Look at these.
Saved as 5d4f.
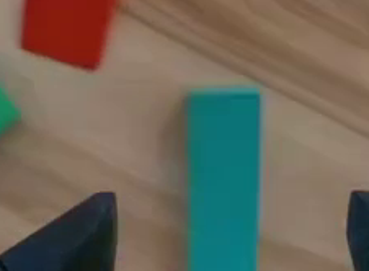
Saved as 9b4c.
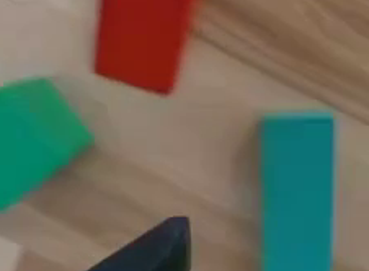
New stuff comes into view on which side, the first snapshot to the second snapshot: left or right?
left

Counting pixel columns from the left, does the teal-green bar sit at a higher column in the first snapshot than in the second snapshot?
no

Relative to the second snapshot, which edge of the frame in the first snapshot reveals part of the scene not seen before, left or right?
right

